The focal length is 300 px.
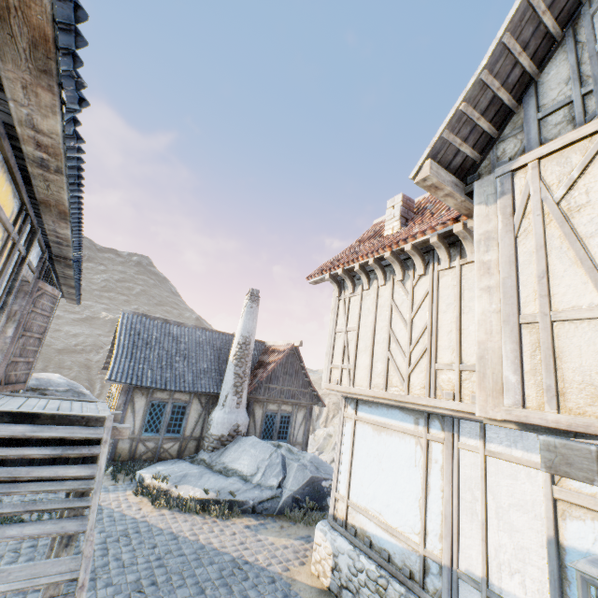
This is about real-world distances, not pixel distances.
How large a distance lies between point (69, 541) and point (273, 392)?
10.4 m

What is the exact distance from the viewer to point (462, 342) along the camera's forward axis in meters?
4.82

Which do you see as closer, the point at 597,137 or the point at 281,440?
the point at 597,137

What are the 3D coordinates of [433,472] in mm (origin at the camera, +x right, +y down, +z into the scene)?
(2367, 3059, 5277)

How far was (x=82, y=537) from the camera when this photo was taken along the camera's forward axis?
6.77 meters

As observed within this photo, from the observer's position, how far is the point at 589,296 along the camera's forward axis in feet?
8.93

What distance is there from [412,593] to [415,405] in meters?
3.01

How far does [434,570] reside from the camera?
15.9 feet

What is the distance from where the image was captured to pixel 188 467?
11109 millimetres

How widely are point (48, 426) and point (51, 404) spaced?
1.23m

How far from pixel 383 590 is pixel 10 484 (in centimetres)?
599

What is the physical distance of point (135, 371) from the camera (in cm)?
1201

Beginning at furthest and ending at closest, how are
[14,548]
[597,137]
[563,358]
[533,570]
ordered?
[14,548]
[533,570]
[597,137]
[563,358]

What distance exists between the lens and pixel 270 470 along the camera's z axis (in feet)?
34.9

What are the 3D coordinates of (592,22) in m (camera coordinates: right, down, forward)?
(3.43, -3.22, 3.49)

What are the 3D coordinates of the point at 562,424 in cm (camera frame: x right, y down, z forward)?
(230, 110, 261)

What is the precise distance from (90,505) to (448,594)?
5329 millimetres

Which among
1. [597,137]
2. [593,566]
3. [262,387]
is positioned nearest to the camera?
[593,566]

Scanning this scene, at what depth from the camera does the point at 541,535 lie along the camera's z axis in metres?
3.87

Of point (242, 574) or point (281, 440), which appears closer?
point (242, 574)

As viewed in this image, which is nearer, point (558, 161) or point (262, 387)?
point (558, 161)

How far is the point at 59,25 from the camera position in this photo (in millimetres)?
1729

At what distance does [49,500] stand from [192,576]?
13.2ft
